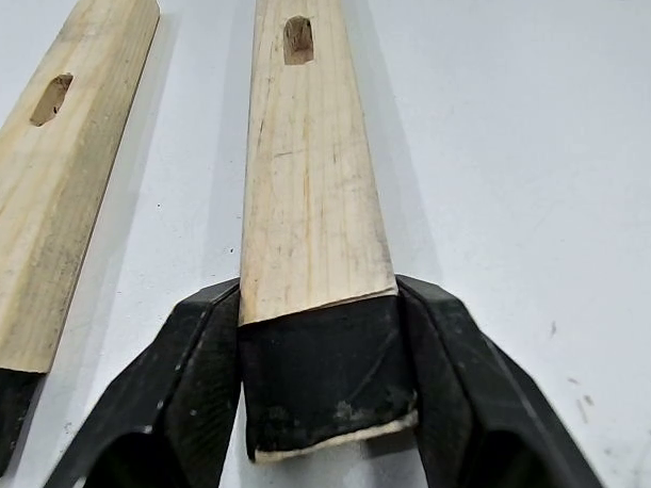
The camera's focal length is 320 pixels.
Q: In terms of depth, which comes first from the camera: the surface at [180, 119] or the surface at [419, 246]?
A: The surface at [419, 246]
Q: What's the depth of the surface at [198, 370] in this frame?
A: 2.4 inches
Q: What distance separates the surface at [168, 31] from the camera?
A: 7.4 inches
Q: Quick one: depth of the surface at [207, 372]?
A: 2.5 inches
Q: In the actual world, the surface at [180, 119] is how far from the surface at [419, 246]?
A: 4.7 inches
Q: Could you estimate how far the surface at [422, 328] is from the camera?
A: 2.8 inches
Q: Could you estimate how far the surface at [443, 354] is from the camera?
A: 2.4 inches
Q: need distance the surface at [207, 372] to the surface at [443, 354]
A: 1.9 inches
